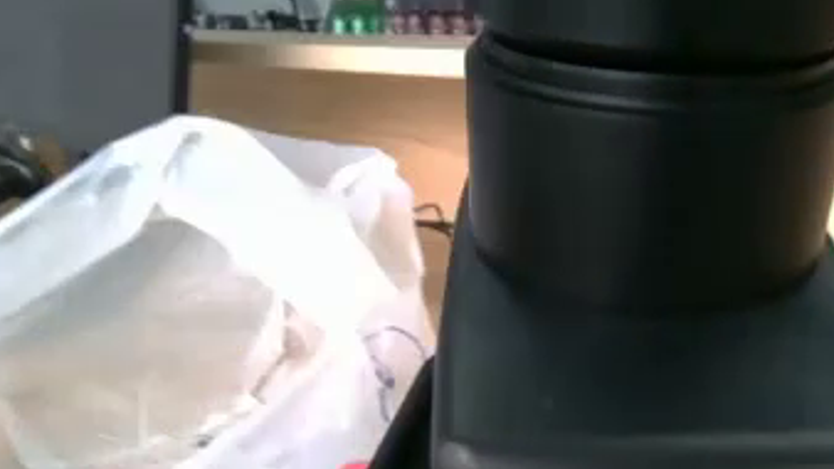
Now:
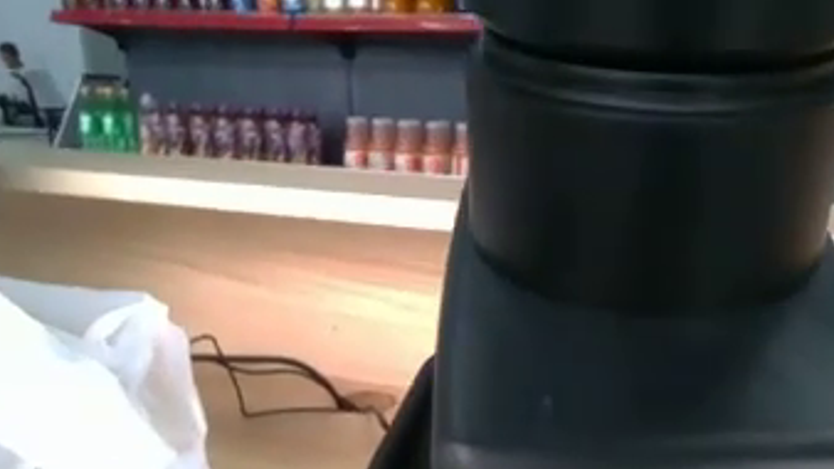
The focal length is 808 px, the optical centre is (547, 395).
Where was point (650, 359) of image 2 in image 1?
on the gripper
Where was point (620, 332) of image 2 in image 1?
on the gripper
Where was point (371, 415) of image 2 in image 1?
hidden
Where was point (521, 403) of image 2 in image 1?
on the gripper
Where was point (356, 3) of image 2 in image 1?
out of view
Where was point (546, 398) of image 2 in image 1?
on the gripper
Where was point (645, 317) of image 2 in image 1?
on the gripper
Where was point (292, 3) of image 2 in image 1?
out of view
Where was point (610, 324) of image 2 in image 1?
on the gripper
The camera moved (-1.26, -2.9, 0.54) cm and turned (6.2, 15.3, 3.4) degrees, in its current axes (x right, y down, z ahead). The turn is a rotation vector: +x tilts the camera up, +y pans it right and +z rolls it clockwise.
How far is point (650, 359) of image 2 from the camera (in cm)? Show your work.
Match in image 1: it moves with the camera, so can't triangulate
Depth ≈ 6.5 cm
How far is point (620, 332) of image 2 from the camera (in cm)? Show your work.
Match in image 1: it moves with the camera, so can't triangulate
Depth ≈ 6.7 cm
